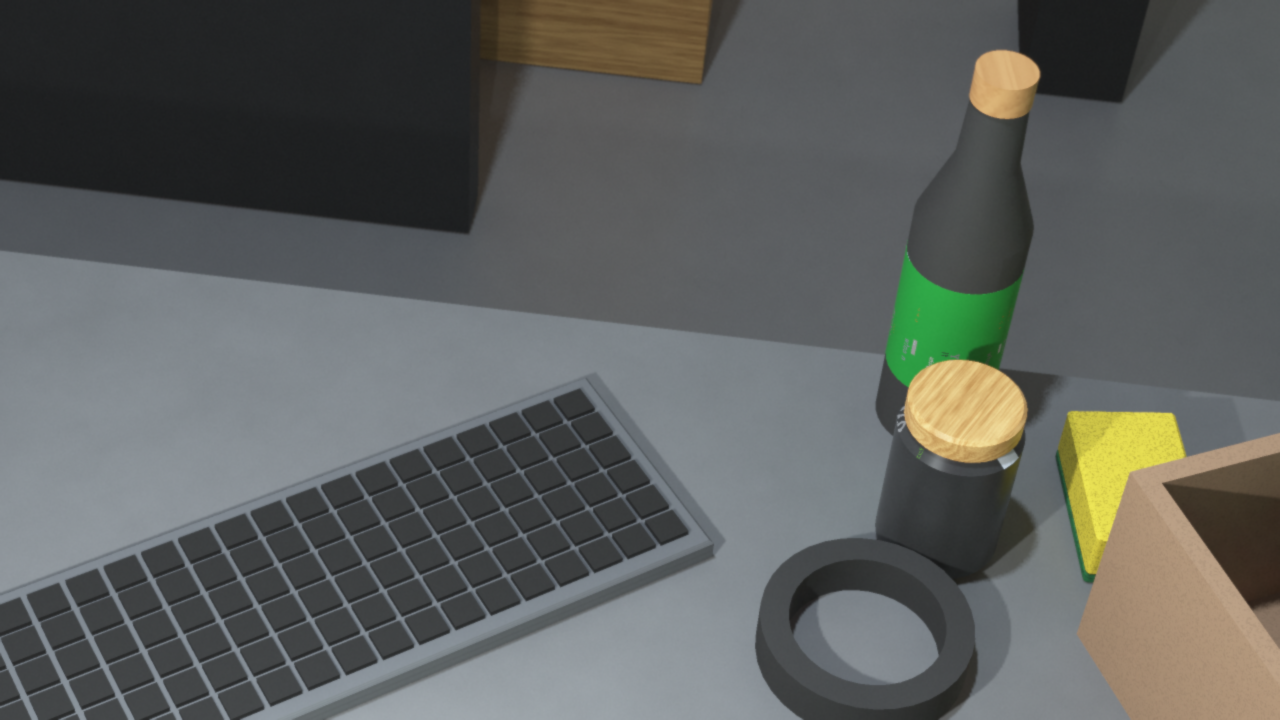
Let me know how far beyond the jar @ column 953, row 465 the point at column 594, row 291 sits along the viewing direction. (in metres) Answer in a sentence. The range offset of the point at column 594, row 291 beyond the jar @ column 953, row 465 is 1.092 m.
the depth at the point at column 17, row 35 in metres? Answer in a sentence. In this image, the depth of the point at column 17, row 35 is roughly 2.062 m.
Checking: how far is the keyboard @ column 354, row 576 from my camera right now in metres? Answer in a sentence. The keyboard @ column 354, row 576 has a depth from the camera of 1.062 m.
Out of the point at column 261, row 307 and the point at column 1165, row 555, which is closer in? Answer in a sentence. Checking the point at column 261, row 307 against the point at column 1165, row 555, the one with less depth is the point at column 1165, row 555.
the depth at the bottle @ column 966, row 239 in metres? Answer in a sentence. Relative to the camera, the bottle @ column 966, row 239 sits at a depth of 1.067 m.
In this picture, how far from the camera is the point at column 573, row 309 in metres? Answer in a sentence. The range from the camera to the point at column 573, row 309 is 2.116 m.
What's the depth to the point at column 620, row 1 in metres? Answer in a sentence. The camera depth at the point at column 620, row 1 is 2.306 m.
